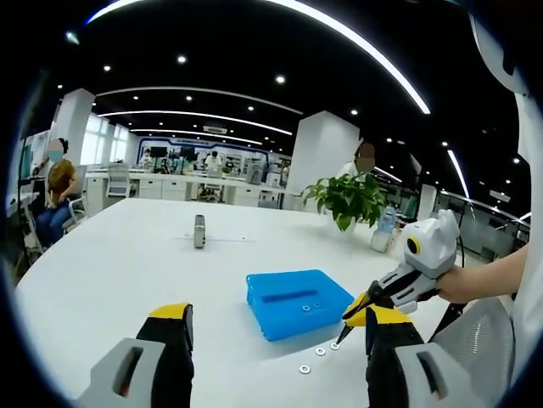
Prompt: How far does the camera sit from the surface at column 210, row 293?
a. 14 centimeters
b. 30 centimeters
Response: b.

Prompt: From the camera, how far is the surface at column 352, row 132?
a. 299 centimeters
b. 39 centimeters
c. 151 centimeters
d. 77 centimeters
Response: a.

Prompt: Is the separation between the surface at column 277, row 139 and the camera under 700 centimeters?
a. No
b. Yes
Response: b.

Prompt: Is the camera closer to the surface at column 394, row 99 than to the surface at column 305, row 177?
a. Yes
b. No
Response: a.

